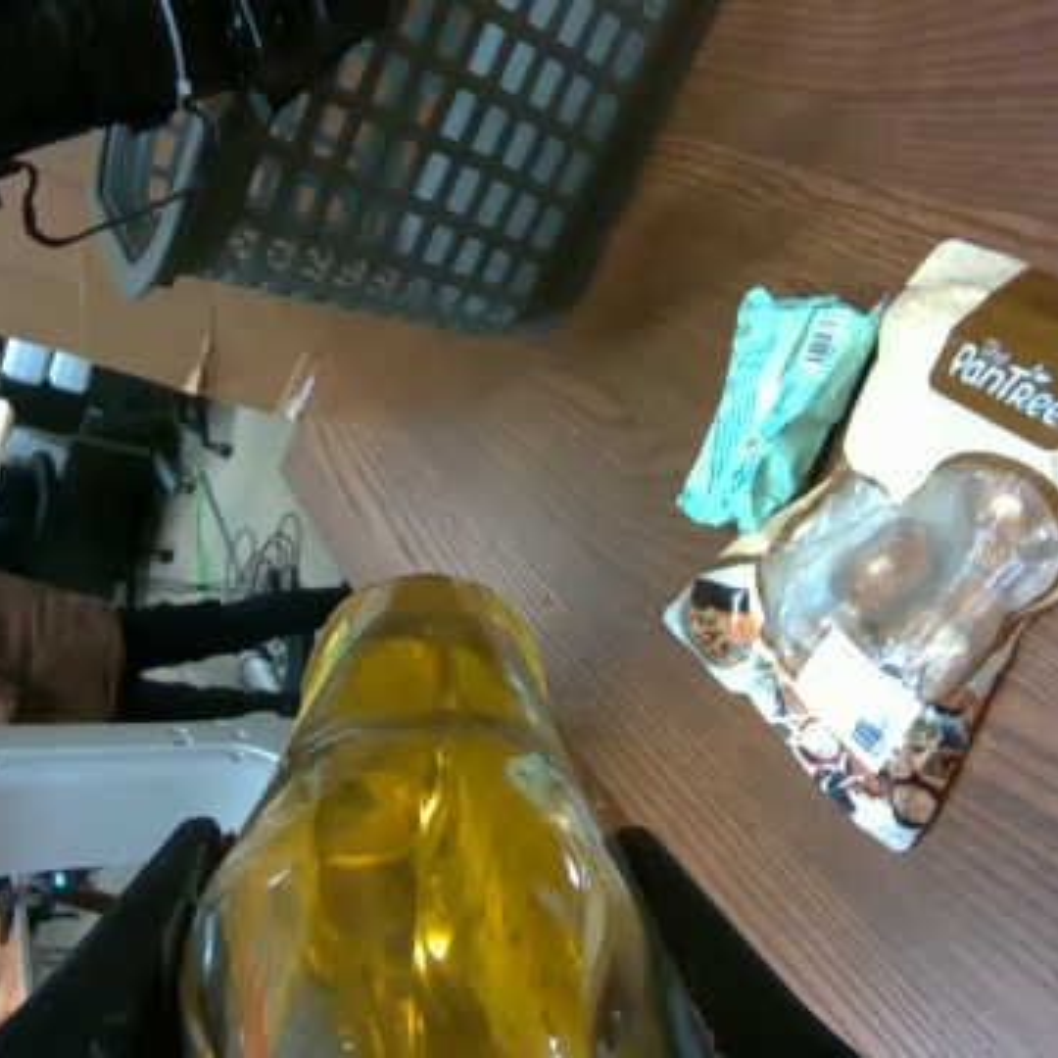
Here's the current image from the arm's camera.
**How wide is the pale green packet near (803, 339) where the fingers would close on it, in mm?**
51

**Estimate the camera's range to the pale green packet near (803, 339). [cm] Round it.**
44

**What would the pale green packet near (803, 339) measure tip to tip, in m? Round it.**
0.11

